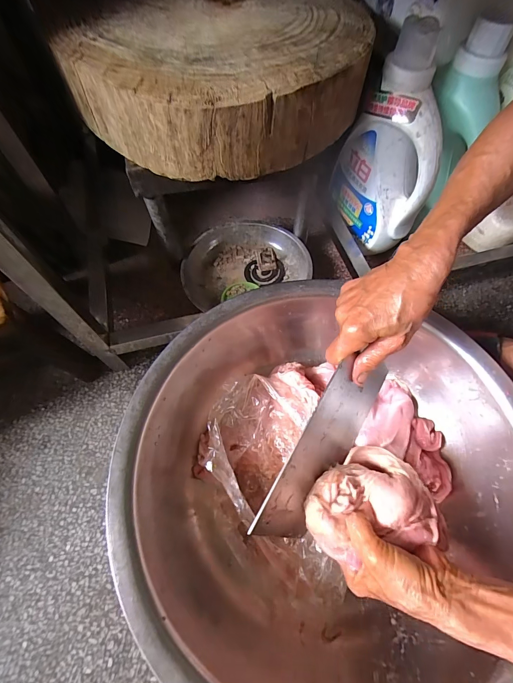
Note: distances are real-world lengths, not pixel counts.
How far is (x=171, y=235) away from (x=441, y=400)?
0.46 metres

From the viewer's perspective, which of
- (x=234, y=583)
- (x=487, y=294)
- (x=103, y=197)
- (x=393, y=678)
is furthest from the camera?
(x=103, y=197)

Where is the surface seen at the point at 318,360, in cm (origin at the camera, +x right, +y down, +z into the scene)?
(10.0, 3.1, 48.9)

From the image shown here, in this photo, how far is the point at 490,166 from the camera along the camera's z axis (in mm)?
274

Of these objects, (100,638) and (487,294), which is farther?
(487,294)

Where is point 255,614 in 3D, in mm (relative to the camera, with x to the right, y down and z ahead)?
(1, 286, 327)

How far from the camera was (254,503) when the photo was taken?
0.39 m

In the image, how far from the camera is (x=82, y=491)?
16.30 inches

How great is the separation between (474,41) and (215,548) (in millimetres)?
711

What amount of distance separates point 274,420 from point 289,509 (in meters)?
0.12

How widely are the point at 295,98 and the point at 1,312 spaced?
352 millimetres

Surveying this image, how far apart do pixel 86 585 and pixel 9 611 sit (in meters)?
0.08

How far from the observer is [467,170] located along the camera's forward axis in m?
0.28

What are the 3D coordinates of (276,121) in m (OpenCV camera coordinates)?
(0.023, -0.230, 0.334)

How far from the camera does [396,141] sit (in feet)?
1.42

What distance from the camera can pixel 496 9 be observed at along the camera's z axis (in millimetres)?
434

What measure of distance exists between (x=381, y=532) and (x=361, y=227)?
0.46 metres

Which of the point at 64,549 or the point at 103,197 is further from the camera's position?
the point at 103,197

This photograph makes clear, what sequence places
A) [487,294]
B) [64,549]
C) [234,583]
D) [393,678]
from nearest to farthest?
[393,678] → [234,583] → [64,549] → [487,294]

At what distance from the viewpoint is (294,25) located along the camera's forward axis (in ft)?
1.24

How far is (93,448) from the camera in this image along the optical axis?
439mm

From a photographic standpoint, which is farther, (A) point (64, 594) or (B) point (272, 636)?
(A) point (64, 594)

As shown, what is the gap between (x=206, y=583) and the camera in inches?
13.31
